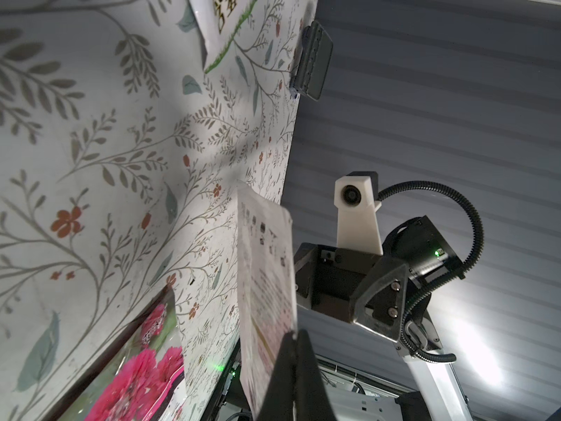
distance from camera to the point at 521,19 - 42.3 cm
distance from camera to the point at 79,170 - 10.7 cm
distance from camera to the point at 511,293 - 58.3 cm
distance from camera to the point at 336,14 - 49.7 cm
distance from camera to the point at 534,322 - 59.1 cm
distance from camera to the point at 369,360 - 77.5 cm
